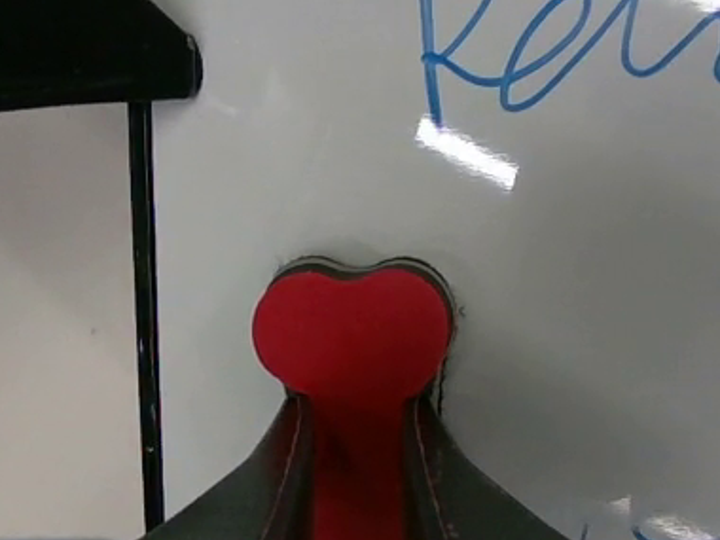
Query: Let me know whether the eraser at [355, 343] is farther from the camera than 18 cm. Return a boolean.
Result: false
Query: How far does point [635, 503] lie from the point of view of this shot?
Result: about 15.0 cm
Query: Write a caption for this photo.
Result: A gripper reaches for a red bone-shaped eraser on a whiteboard with blue handwriting.
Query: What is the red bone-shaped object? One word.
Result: Eraser
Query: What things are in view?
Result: Red eraser, whiteboard, blue writing, gripper fingers
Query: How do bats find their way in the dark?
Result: Many bats use echolocation, making calls and listening for the echoes.
